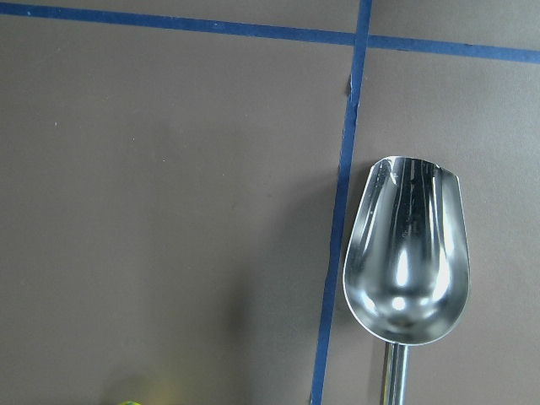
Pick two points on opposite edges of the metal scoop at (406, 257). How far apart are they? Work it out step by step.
Physical span: about 16.0 cm
Edges: (406, 158), (406, 359)
Apparent span = 359 - 158 = 201 px
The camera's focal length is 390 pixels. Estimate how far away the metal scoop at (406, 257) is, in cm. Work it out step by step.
Distance = focal length * physical span / apparent span = 390 * 16.0 / 201 = 31.0 cm
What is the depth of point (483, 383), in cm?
34.4
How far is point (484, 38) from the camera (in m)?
0.32
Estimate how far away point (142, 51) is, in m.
0.33
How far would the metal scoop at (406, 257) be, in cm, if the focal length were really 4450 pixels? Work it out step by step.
Distance = focal length * physical span / apparent span = 4450 * 16.0 / 201 = 354.2 cm
